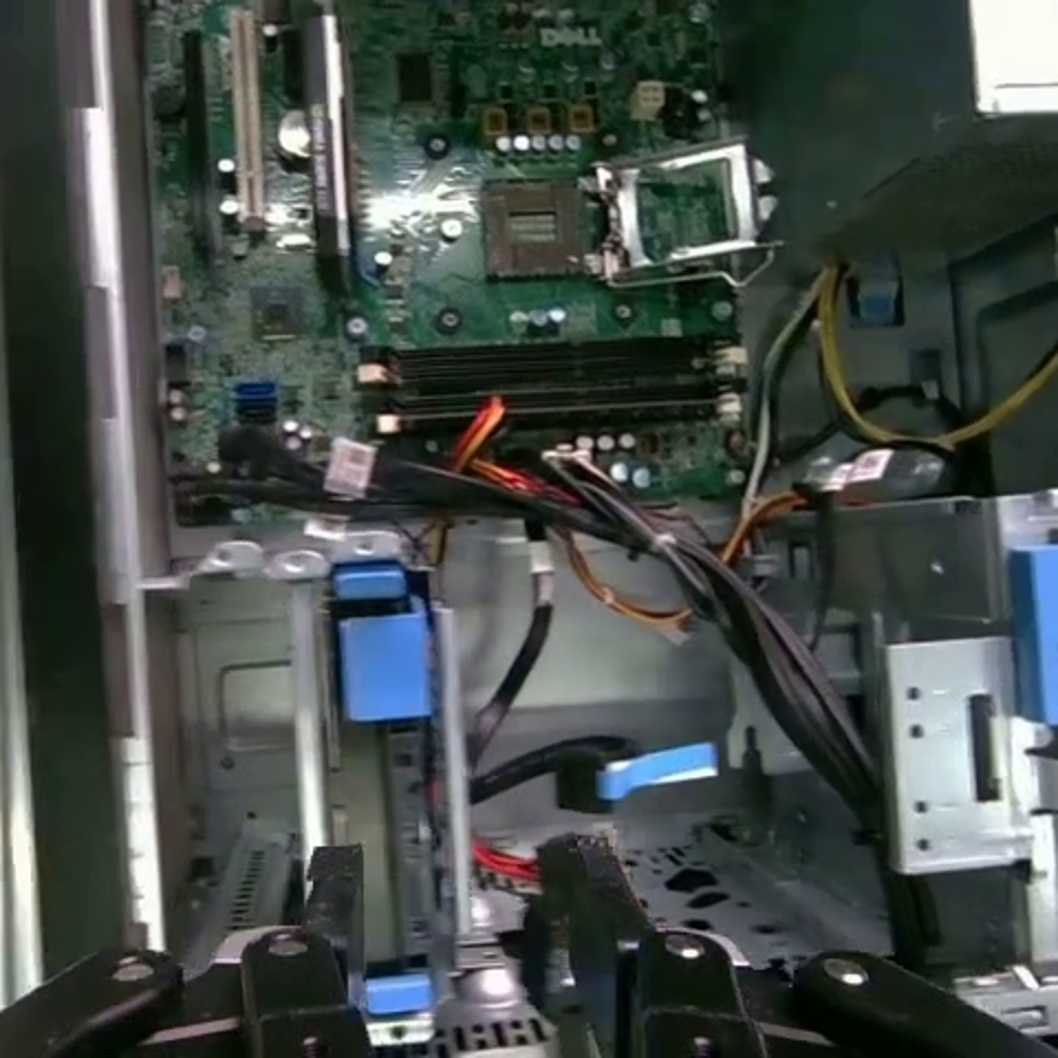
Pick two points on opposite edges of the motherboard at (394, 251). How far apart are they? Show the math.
True size ≈ 24.6 cm
Opposite edges: (159, 251), (761, 251)
Size in the image = 761 − 159 = 602 px
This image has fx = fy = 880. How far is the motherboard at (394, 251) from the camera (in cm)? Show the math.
Depth = focal length × true size / size in the image = 880 × 24.6 / 602 = 36.0 cm
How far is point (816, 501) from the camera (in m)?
0.316
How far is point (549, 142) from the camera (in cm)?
36.3
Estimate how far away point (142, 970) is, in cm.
10.3
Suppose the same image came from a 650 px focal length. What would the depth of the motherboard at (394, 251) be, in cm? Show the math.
Depth = focal length × true size / size in the image = 650 × 24.6 / 602 = 26.6 cm
